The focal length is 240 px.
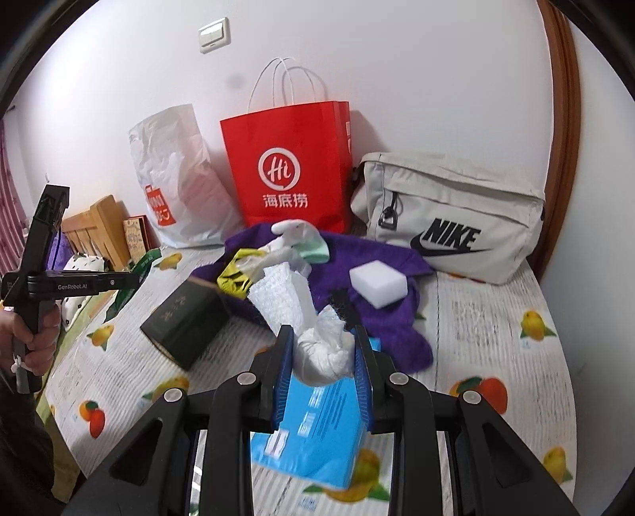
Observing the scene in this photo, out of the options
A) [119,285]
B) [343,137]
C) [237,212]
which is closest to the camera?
[119,285]

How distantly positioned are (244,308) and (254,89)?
0.474 m

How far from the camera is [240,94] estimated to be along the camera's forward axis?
43.8cm

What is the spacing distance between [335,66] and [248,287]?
0.462 metres

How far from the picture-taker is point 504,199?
303 millimetres

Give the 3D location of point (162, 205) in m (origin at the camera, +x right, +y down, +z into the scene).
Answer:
(-0.342, -0.138, 0.427)

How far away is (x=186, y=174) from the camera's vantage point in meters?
0.406

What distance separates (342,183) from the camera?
1.402 feet

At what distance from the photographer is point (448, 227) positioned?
1.123 ft

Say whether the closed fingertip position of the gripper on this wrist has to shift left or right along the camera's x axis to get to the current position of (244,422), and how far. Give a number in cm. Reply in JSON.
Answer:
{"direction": "left", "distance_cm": 2.3}

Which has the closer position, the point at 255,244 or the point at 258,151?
the point at 258,151

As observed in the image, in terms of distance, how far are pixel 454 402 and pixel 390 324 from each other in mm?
217

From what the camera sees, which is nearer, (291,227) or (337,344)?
(337,344)

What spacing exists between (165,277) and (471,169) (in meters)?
0.632

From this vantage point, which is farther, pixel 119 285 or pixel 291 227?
pixel 291 227

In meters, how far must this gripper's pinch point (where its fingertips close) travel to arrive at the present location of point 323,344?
0.015

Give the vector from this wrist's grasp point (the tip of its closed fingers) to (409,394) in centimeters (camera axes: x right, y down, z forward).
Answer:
(2.6, 0.2, -6.4)

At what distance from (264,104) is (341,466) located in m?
0.623

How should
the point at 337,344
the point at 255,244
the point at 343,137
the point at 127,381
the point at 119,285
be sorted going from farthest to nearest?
1. the point at 255,244
2. the point at 343,137
3. the point at 127,381
4. the point at 119,285
5. the point at 337,344

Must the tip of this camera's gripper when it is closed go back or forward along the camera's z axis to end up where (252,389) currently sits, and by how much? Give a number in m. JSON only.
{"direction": "back", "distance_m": 0.060}

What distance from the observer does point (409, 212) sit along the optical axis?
0.366 meters

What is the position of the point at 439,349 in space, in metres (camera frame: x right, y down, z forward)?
(0.150, 0.101, 0.277)

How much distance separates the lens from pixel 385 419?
6.1cm

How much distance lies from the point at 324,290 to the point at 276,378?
30.5 centimetres

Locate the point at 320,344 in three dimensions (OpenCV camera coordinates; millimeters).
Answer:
(-1, 36, 115)

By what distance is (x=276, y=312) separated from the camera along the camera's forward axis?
14.3 centimetres

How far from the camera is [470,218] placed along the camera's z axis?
326 mm
